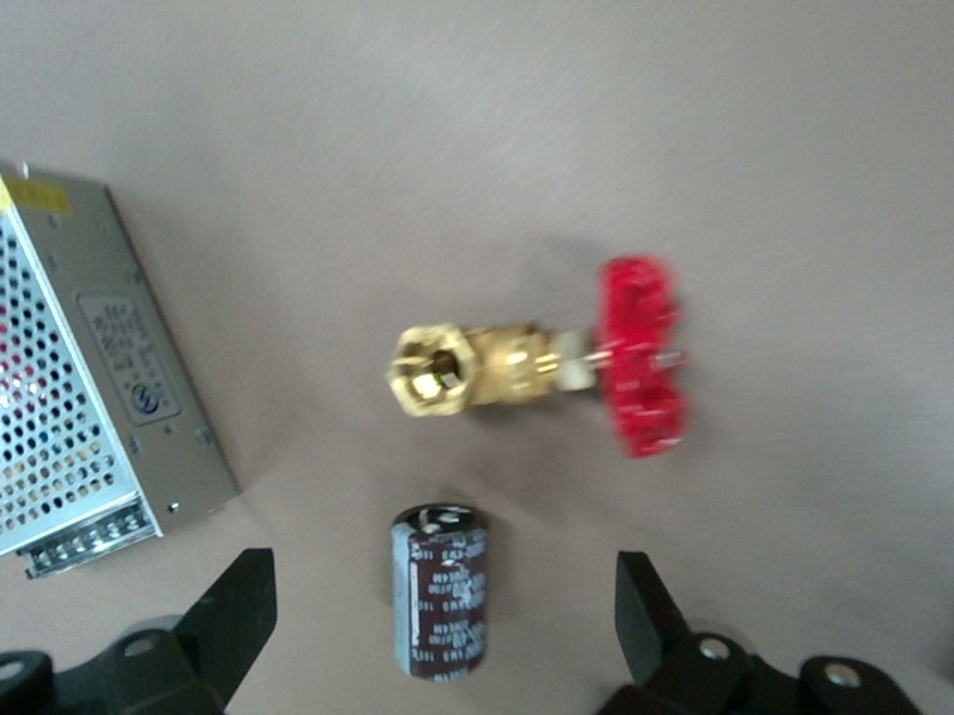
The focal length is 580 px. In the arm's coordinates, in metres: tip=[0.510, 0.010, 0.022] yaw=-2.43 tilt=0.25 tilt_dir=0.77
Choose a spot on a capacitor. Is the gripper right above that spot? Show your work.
Capacitor: pixel (441, 614)
Where the gripper would land: (456, 565)
Gap right in the picture ≈ -0.005 m
Gap up in the picture ≈ -0.015 m
Picture right, in the arm's axes = (cos(yaw), sin(yaw)) = (cos(-2.43), sin(-2.43)) = (-0.757, -0.653)
Picture up, in the arm's axes = (-sin(yaw), cos(yaw)) = (0.653, -0.757)
Move = gap right × picture right + gap up × picture up = -0.005 × (-0.757, -0.653) + (-0.015) × (0.653, -0.757) = (-0.006, 0.015) m
Goal = tip + move = (0.510, 0.010) + (-0.006, 0.015) = (0.504, 0.025) m
Distance to move = √((-0.006)² + 0.015²) = 0.016 m
Lined up (within 0.02 m)? 0.016 < 0.02, so yes
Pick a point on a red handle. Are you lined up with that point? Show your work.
Red handle: pixel (638, 358)
Where the gripper would land: (456, 565)
Gap right in the picture ≈ 0.052 m
Gap up in the picture ≈ 0.066 m
Picture right, in the arm's axes = (cos(yaw), sin(yaw)) = (cos(-2.43), sin(-2.43)) = (-0.757, -0.653)
Picture up, in the arm's axes = (-sin(yaw), cos(yaw)) = (0.653, -0.757)
Move = gap right × picture right + gap up × picture up = 0.052 × (-0.757, -0.653) + 0.066 × (0.653, -0.757) = (0.004, -0.084) m
Goal = tip + move = (0.510, 0.010) + (0.004, -0.084) = (0.514, -0.074) m
Distance to move = √(0.004² + (-0.084)²) = 0.084 m
Lined up (within 0.02 m)? 0.084 ≥ 0.02, so no
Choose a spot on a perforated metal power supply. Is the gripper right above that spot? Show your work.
Perforated metal power supply: pixel (82, 402)
Where the gripper would land: (456, 565)
Gap right in the picture ≈ -0.119 m
Gap up in the picture ≈ 0.049 m
Picture right, in the arm's axes = (cos(yaw), sin(yaw)) = (cos(-2.43), sin(-2.43)) = (-0.757, -0.653)
Picture up, in the arm's axes = (-sin(yaw), cos(yaw)) = (0.653, -0.757)
Move = gap right × picture right + gap up × picture up = -0.119 × (-0.757, -0.653) + 0.049 × (0.653, -0.757) = (0.122, 0.041) m
Goal = tip + move = (0.510, 0.010) + (0.122, 0.041) = (0.632, 0.051) m
Distance to move = √(0.122² + 0.041²) = 0.129 m
Lined up (within 0.02 m)? 0.129 ≥ 0.02, so no
